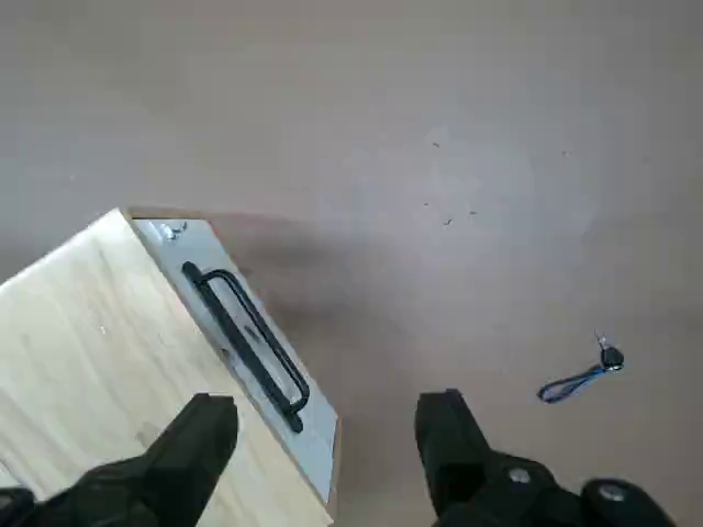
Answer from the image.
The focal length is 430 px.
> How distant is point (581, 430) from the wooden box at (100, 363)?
605 millimetres.
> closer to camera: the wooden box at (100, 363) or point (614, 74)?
The wooden box at (100, 363).
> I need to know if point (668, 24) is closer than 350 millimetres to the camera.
No.
